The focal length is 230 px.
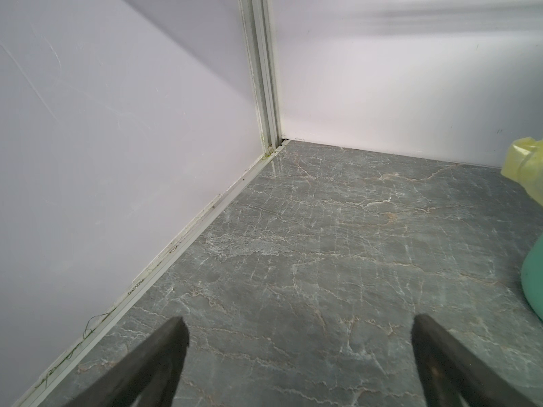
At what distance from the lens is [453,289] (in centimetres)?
20.0

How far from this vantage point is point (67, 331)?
24.9cm

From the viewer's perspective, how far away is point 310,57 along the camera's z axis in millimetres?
400

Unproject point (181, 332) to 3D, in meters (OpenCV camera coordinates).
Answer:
(-0.036, 0.049, 0.098)

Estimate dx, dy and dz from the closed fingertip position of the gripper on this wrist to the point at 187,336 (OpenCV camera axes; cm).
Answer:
(-4.5, 0.5, 1.1)

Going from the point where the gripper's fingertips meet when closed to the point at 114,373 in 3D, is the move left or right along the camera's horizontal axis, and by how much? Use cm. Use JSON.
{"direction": "left", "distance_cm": 5.3}

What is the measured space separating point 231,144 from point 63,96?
0.754 ft

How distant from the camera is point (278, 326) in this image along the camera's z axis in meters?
0.207

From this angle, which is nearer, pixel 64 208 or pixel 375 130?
pixel 64 208

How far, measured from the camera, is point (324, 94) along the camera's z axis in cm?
42.0

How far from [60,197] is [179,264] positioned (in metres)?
0.123

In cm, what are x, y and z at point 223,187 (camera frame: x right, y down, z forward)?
(-8.3, -2.8, 42.3)

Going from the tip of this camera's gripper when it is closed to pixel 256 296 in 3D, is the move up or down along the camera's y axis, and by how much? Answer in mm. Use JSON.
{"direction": "down", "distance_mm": 37}

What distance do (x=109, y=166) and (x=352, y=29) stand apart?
38.3 cm

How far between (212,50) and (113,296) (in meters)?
0.336

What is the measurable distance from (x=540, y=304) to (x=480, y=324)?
47mm

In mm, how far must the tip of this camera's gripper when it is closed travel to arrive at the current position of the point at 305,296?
135

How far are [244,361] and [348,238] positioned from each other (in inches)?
6.22

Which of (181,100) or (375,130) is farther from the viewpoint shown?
(375,130)

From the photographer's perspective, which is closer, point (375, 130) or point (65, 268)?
point (65, 268)

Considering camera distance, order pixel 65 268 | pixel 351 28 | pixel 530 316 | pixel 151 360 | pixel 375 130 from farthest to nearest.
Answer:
pixel 375 130, pixel 351 28, pixel 65 268, pixel 530 316, pixel 151 360

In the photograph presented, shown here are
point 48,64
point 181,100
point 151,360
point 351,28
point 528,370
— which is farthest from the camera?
point 351,28

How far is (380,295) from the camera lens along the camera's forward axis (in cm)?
21.0

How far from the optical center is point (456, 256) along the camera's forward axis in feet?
0.735

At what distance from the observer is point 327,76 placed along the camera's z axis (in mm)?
401

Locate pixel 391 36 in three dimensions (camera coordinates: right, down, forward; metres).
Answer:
(0.182, -0.238, 0.327)

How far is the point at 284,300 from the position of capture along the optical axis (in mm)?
223
